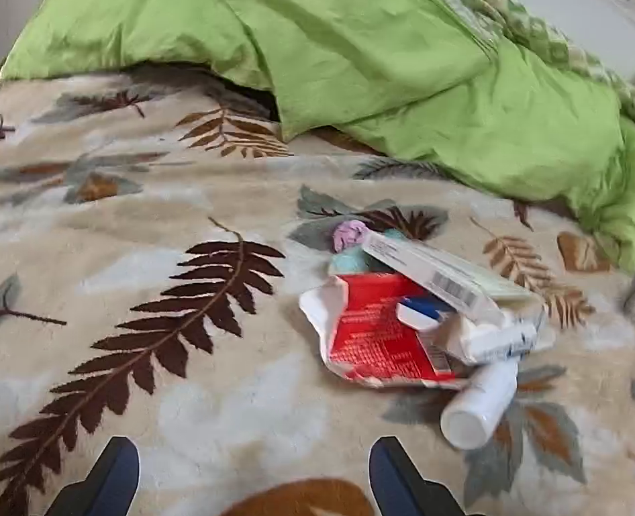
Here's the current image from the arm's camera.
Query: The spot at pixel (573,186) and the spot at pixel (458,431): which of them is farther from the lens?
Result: the spot at pixel (573,186)
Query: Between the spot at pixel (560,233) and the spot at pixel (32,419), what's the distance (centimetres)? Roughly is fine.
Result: 62 cm
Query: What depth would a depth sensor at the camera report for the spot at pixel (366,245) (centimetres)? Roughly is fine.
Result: 27 cm
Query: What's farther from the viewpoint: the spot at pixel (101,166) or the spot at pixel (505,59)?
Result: the spot at pixel (505,59)
